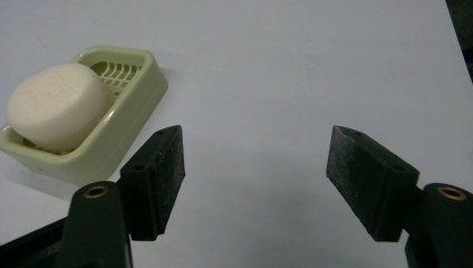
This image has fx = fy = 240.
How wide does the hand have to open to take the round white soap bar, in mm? 62 millimeters
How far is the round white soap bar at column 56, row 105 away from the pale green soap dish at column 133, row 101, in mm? 50 millimeters
